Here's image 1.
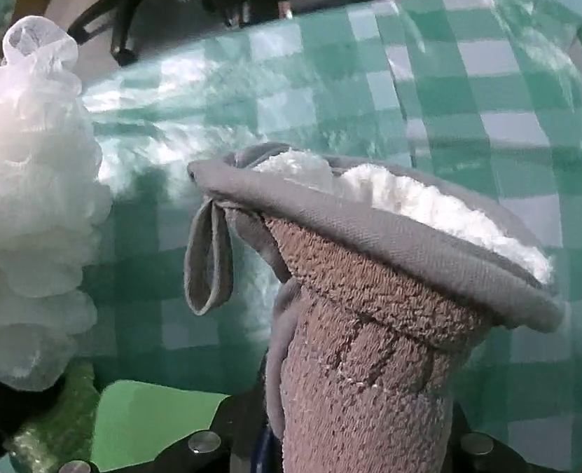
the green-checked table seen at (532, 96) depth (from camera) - 9.6 in
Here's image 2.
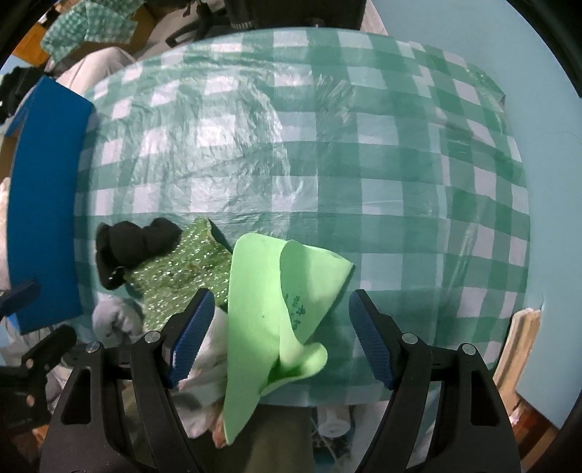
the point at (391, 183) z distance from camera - 6.3 in
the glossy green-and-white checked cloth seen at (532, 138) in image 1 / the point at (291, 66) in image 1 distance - 6.7 in
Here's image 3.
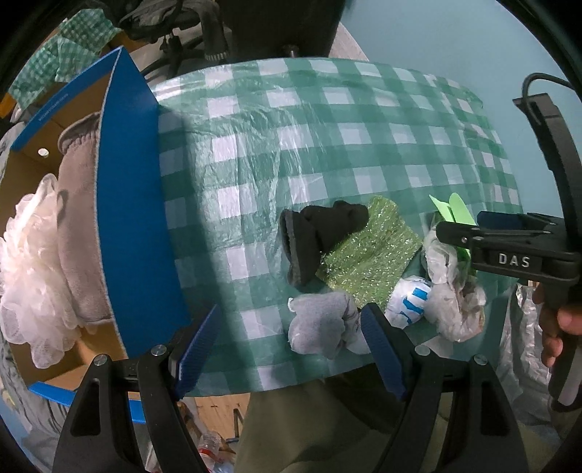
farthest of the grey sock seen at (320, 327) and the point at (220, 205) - the point at (220, 205)
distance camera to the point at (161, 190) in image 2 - 7.1 in
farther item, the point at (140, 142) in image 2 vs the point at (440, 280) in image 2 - the point at (140, 142) in image 2
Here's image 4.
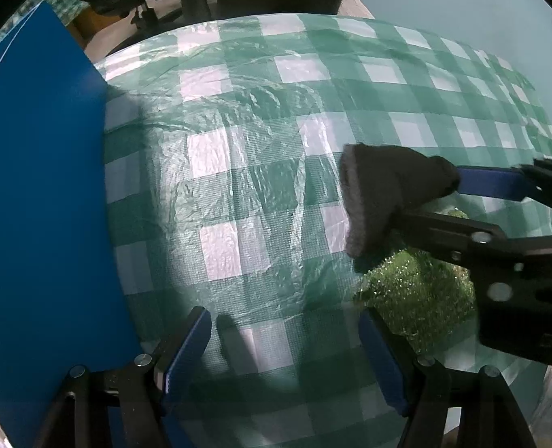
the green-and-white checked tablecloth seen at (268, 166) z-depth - 5.6 in
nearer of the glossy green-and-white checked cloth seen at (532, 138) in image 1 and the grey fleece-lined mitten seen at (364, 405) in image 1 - the grey fleece-lined mitten
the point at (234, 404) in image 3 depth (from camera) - 32.8 in
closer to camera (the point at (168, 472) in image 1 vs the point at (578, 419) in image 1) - the point at (168, 472) in image 1
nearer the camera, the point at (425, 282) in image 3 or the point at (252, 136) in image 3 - the point at (425, 282) in image 3
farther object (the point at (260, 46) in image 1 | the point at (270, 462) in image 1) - the point at (260, 46) in image 1
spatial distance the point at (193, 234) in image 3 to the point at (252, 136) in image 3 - 4.6 in
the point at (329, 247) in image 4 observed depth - 5.4 in
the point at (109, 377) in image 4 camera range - 2.3 in
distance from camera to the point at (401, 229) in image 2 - 6.3 in
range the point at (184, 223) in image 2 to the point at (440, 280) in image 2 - 8.9 in
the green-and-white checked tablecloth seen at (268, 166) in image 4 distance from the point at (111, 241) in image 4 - 4.2 in
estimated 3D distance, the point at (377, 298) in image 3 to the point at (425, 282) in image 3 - 2.0 in
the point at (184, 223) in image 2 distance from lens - 7.0 in
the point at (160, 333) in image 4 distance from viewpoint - 4.9 in
